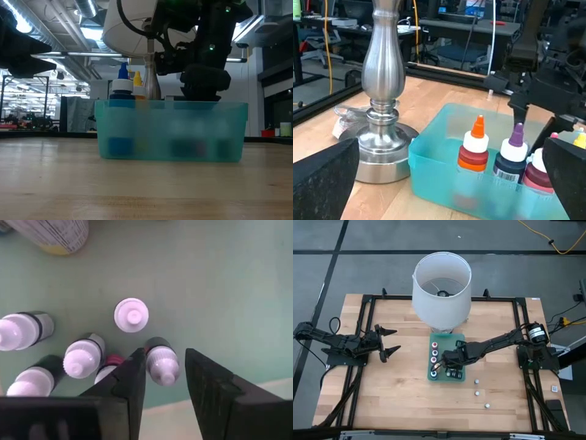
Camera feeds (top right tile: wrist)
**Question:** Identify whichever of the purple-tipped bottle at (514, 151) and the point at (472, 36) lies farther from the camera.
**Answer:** That would be the point at (472, 36).

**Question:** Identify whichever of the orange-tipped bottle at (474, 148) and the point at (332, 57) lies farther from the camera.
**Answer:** That would be the point at (332, 57).

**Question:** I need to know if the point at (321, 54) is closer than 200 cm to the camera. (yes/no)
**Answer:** no

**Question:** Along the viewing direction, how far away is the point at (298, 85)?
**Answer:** It's about 264.2 cm away.

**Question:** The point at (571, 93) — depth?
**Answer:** It's about 29.0 cm away.

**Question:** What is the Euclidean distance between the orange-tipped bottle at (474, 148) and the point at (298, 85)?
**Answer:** Somewhere around 283.3 cm.

